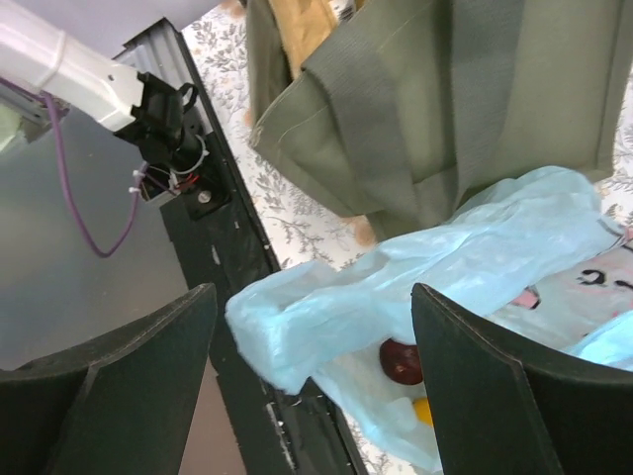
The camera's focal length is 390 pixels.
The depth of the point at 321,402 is 17.3 inches.
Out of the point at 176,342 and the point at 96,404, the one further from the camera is the point at 176,342.
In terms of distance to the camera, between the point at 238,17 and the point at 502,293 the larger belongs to the point at 238,17.
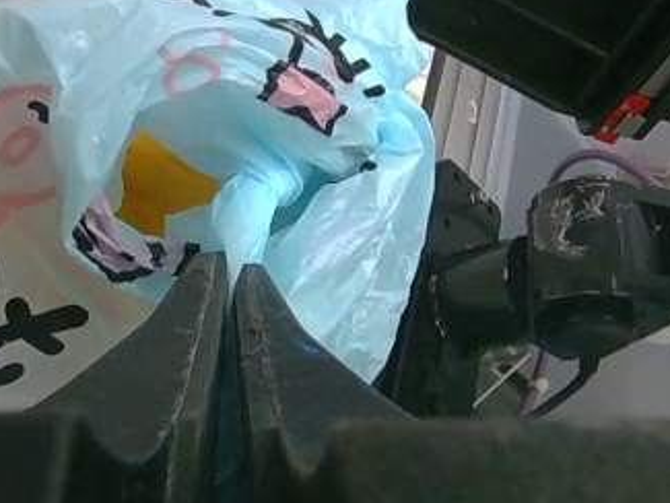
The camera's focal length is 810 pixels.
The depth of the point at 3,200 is 6.1 inches.
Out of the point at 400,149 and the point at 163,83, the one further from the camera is the point at 400,149.
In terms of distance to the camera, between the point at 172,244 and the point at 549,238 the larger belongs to the point at 549,238.
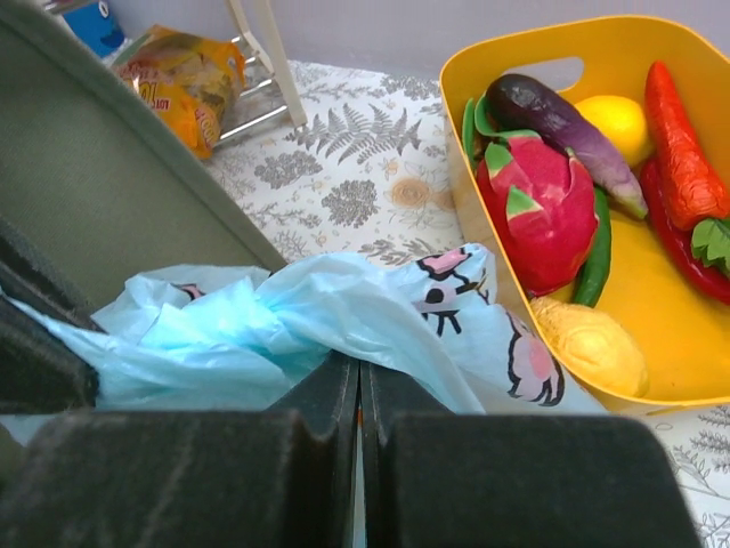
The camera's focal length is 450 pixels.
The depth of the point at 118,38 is 26.5 inches.
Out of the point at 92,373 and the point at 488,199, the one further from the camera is the point at 488,199.
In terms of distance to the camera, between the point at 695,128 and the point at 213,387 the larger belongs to the point at 695,128.
